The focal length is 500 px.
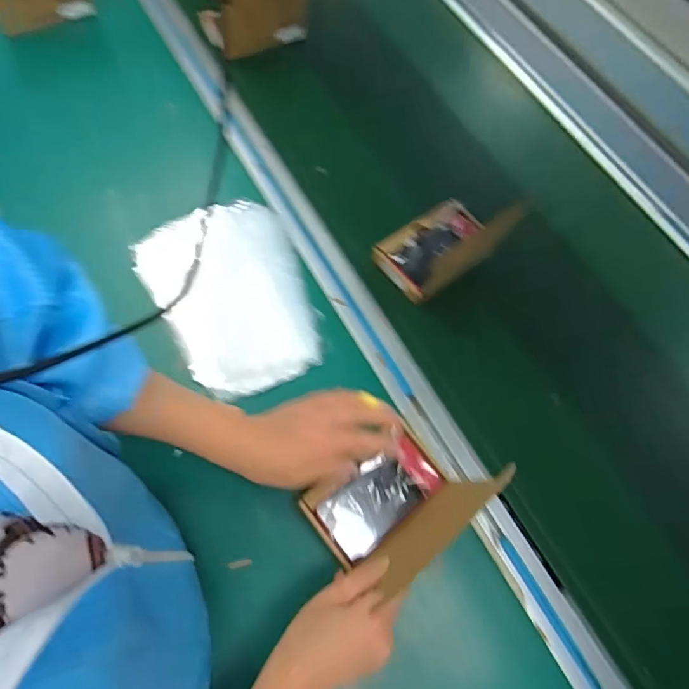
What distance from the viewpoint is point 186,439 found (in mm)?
404

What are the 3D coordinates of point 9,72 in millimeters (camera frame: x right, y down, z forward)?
(-482, -391, 717)

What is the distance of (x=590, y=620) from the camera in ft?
1.604

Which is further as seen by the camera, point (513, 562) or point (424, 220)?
point (424, 220)

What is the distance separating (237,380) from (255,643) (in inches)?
9.69

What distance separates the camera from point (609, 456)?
800mm

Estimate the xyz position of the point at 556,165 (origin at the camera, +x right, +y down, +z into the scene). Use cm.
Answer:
(39.4, -33.3, 92.6)

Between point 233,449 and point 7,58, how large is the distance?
27.81 inches

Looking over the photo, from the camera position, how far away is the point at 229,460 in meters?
0.414

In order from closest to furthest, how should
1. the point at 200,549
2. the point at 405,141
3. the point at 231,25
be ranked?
the point at 200,549
the point at 231,25
the point at 405,141

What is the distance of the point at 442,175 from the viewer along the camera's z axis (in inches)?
39.76

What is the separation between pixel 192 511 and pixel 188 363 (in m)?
0.154

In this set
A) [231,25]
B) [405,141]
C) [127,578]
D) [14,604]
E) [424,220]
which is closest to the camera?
[14,604]

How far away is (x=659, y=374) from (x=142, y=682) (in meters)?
0.837

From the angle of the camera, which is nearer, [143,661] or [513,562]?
[143,661]

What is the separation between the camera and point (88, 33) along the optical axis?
74.8 cm

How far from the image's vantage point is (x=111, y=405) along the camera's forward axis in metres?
0.359

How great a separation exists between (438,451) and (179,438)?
0.274 meters

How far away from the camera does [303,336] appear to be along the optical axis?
0.559 meters

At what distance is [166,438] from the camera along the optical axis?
0.402 meters

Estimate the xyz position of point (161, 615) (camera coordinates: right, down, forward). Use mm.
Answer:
(-104, 153, 282)

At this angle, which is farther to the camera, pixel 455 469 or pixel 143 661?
pixel 455 469

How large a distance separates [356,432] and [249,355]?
0.565 feet
